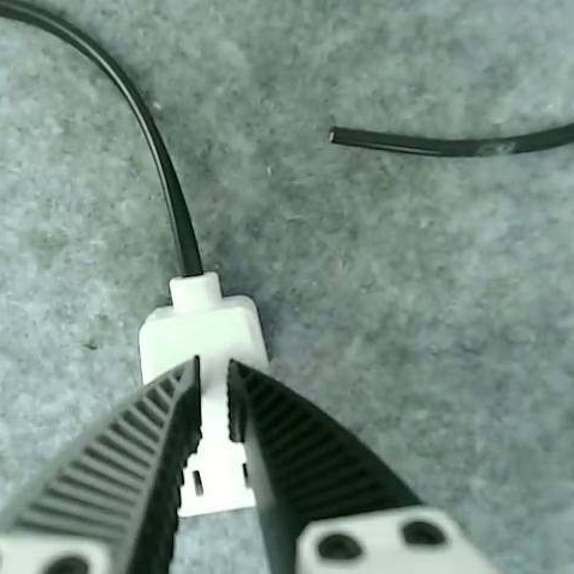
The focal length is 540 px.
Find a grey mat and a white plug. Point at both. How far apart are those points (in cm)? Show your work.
Grey mat: pixel (453, 360), depth ≈ 12.7 cm
White plug: pixel (206, 329), depth ≈ 12.2 cm
Offset in the image plane ≈ 5.8 cm
Depth offset = 12.7 − 12.2 = 0.5 cm
Distance = √(offset in the image plane² + depth offset²) = √(5.8² + 0.5²) = 5.8 cm
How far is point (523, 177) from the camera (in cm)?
11.8
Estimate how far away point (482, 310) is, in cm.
12.4
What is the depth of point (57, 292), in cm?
12.6
